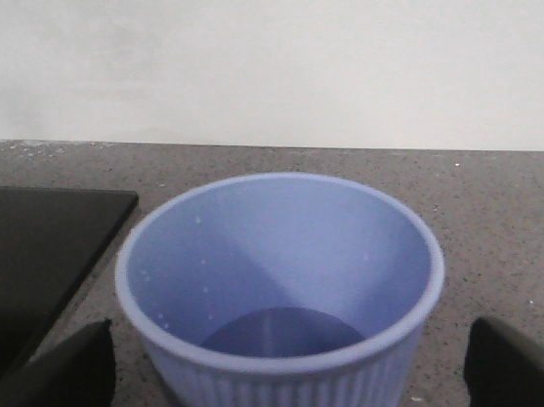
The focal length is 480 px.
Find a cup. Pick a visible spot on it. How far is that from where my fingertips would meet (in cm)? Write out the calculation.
Where the fingertips would meet: at (299, 353), depth ≈ 11.7 cm
Cup: at (278, 293), depth ≈ 16.8 cm
Ahead = object depth - fingertip depth = 16.8 - 11.7 = 5.1 cm
Right of the fingertips ≈ -0.7 cm
Down from the fingertips ≈ -0.7 cm
Straight-line distance = √(ahead² + right² + down²) = √(5.1² + (-0.7)² + (-0.7)²) = 5.2 cm
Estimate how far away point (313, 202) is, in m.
0.160
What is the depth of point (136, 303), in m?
0.107
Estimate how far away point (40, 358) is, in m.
0.092
